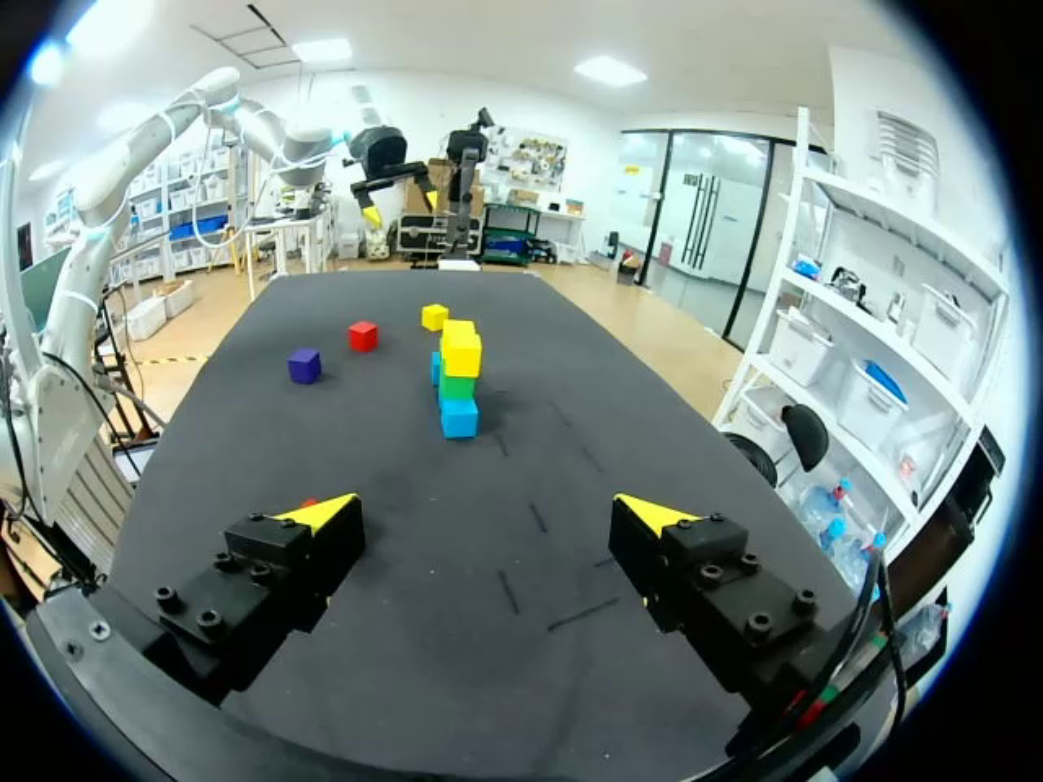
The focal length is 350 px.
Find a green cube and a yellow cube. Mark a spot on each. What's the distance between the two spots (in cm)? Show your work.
Green cube: at (450, 386), depth ≈ 32.4 cm
Yellow cube: at (462, 351), depth ≈ 30.4 cm
Difference in the image plane ≈ 3.5 cm
Depth difference = 32.4 - 30.4 = 2.0 cm
Distance = √(difference in the image plane² + depth difference²) = √(3.5² + 2.0²) = 4.0 cm
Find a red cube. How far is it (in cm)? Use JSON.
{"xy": [364, 333], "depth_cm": 43.1}
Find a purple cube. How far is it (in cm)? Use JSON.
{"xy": [305, 367], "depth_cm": 35.4}
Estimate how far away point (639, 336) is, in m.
2.69
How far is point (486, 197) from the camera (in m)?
4.02
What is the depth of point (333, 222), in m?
3.56
